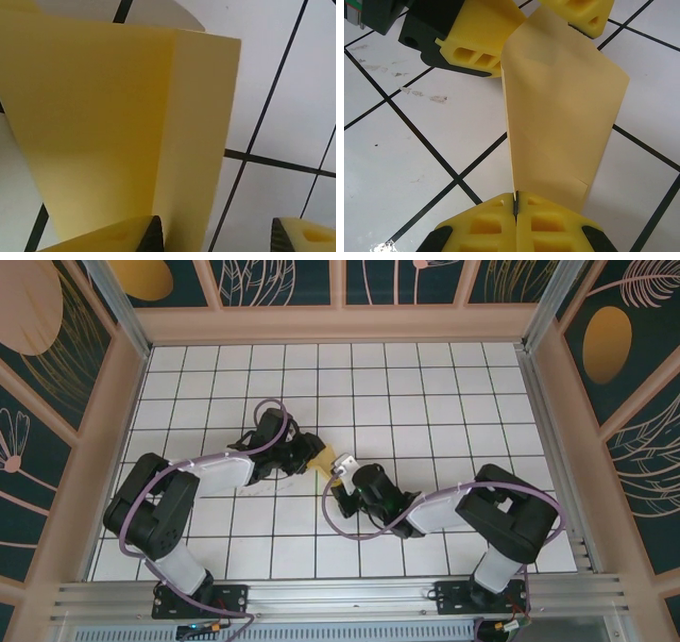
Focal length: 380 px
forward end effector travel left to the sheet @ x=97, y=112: 3 centimeters
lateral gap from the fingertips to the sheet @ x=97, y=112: left by 4 centimeters
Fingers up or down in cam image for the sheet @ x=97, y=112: up
